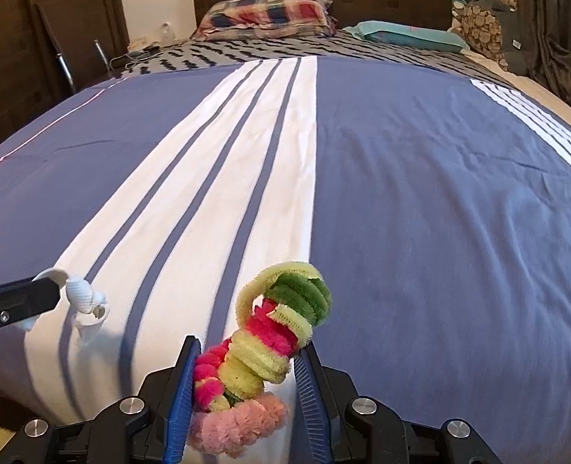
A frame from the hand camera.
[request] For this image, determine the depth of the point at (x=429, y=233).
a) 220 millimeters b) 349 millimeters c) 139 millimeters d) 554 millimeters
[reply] a) 220 millimeters
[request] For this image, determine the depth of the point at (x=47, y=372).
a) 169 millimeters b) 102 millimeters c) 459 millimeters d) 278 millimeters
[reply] a) 169 millimeters
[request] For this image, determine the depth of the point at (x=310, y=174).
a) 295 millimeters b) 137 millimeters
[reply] a) 295 millimeters
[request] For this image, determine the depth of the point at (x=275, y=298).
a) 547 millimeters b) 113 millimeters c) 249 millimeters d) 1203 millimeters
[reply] b) 113 millimeters
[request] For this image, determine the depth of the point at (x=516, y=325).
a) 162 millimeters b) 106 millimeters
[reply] a) 162 millimeters
